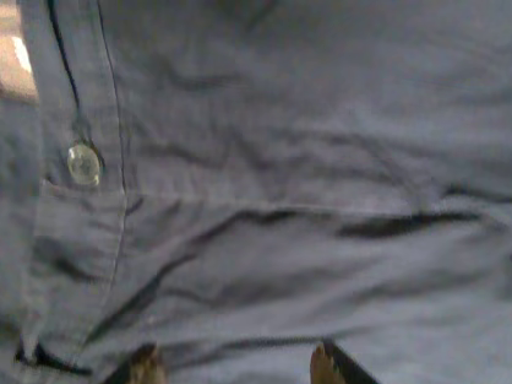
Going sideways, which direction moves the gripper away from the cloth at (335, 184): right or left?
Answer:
Left
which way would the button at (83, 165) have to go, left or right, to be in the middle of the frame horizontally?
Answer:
Right
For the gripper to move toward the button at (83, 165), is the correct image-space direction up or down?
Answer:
Up
